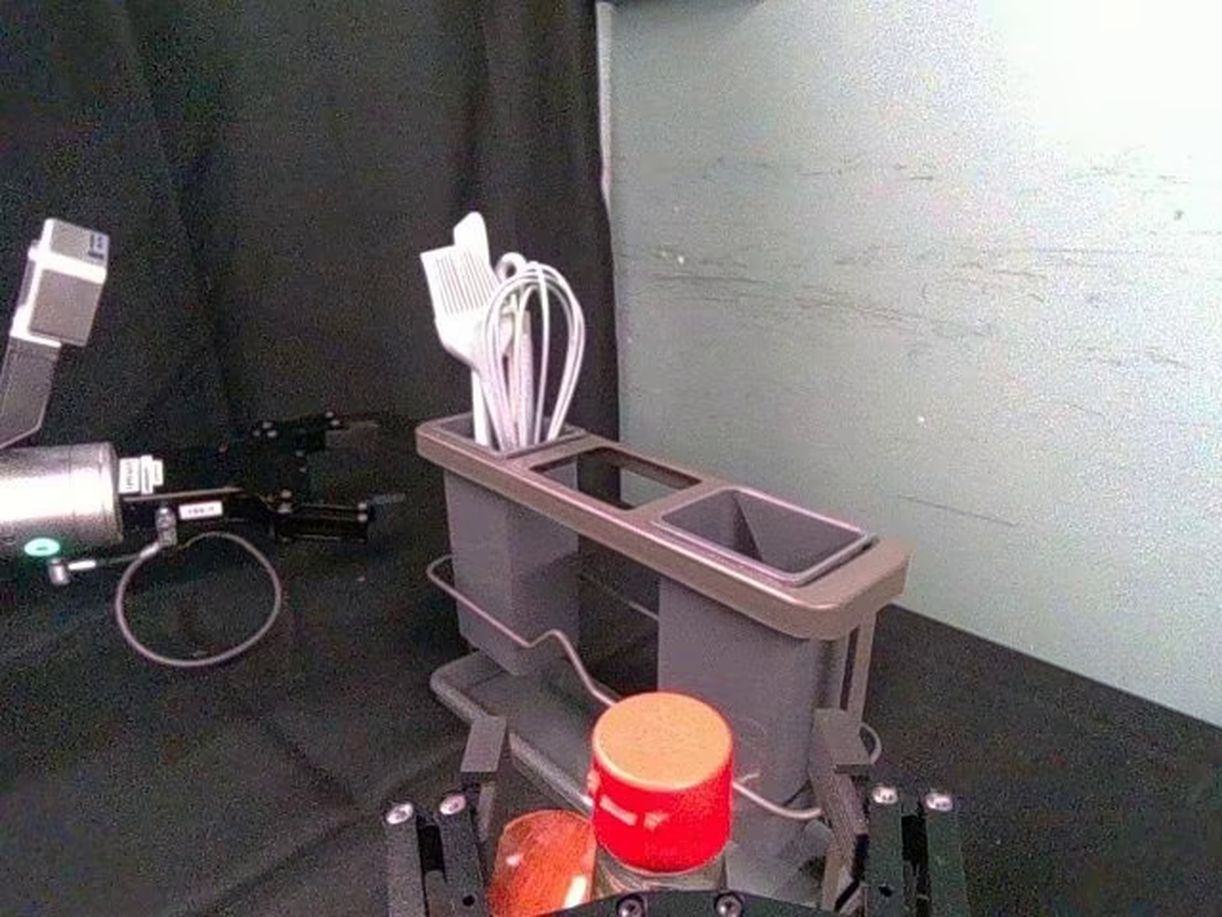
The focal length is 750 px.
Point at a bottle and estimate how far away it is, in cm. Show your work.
Position in the image: (659, 782)
Edge pixels: (590, 795), (730, 795)
Apparent span = 730 - 590 = 140 px
Real span ≈ 2.7 cm
Depth = focal length * real span / apparent span = 750 * 2.7 / 140 = 14.5 cm
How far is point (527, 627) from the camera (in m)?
0.374
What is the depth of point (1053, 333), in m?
0.669
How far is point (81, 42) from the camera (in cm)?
65.6
